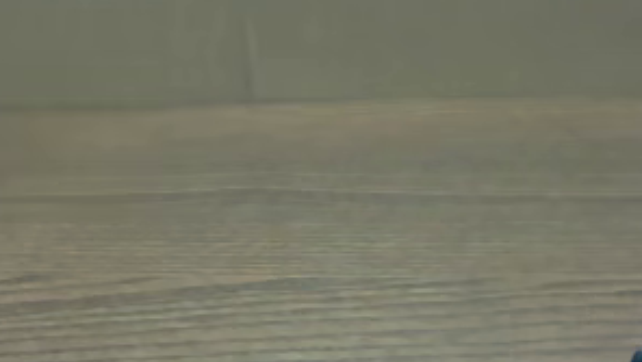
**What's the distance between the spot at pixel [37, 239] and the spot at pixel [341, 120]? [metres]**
0.261

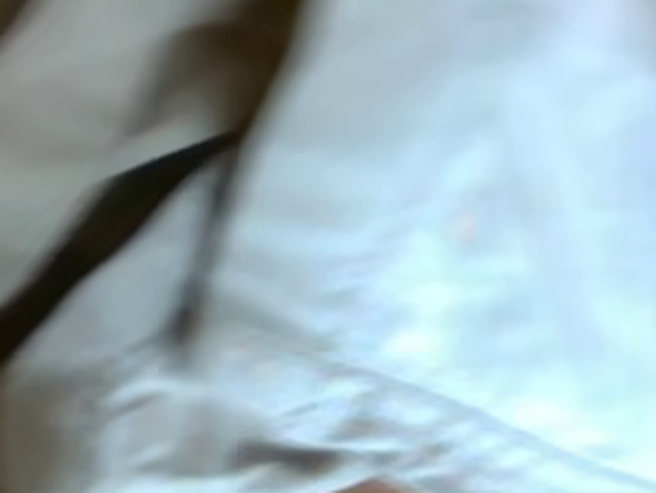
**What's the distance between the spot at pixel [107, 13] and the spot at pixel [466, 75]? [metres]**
0.079

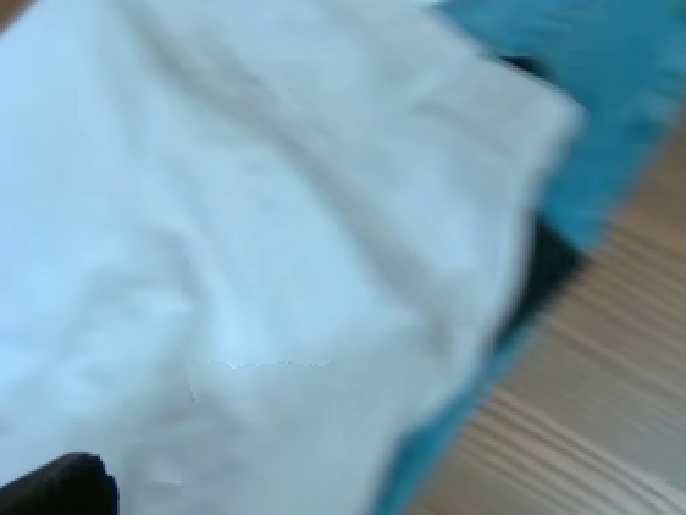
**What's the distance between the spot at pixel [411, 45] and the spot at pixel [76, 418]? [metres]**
0.225

